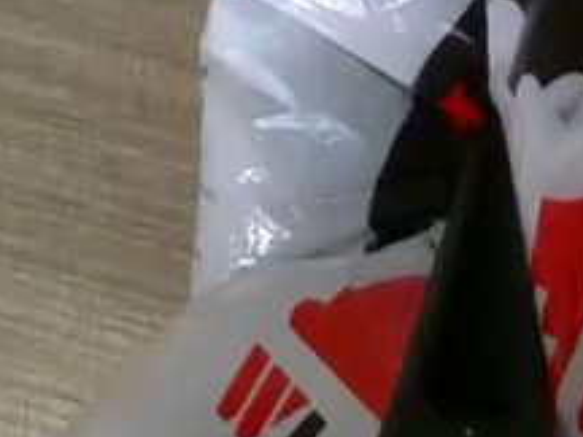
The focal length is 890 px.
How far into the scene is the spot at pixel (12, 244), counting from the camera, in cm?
Somewhere near 16.5 centimeters.
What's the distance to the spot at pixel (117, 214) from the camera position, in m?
Close to 0.157 meters.
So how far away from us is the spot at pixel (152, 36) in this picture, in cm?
14.6 centimeters, roughly.
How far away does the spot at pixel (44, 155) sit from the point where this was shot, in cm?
The depth is 15.8 centimeters.
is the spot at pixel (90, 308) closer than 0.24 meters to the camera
Yes
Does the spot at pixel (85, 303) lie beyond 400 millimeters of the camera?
No
